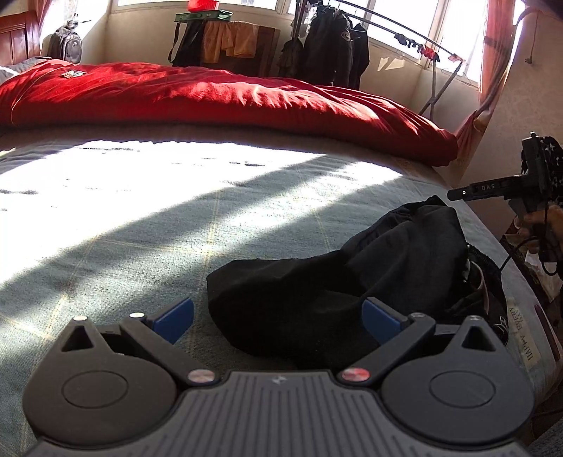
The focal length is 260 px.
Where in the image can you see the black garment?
[355, 281]

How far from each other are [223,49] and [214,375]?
184.1 centimetres

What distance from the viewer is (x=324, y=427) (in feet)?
0.142

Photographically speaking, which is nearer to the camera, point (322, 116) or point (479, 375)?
point (479, 375)

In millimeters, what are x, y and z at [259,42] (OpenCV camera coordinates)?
(-125, -1302, 1396)

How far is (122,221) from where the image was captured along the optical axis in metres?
0.322

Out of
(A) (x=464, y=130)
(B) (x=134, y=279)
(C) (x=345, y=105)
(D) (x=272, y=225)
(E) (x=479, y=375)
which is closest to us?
(E) (x=479, y=375)

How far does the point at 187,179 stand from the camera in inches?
16.96

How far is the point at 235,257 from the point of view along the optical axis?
31.6 centimetres

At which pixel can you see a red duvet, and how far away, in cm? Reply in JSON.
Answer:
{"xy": [229, 95], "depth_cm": 61.6}

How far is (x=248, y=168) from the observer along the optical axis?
0.502 metres

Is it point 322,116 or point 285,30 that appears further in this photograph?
point 285,30

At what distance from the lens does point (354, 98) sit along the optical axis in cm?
83.8

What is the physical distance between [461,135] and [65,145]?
235.1 cm

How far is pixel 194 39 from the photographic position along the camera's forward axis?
1.289m

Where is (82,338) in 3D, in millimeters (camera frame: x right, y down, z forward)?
(-71, 37, 70)

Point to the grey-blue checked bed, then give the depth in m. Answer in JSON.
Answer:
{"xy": [176, 225], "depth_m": 0.338}

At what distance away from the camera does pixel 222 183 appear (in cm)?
44.3

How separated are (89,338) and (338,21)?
5.733 ft

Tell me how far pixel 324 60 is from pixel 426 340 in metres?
1.663
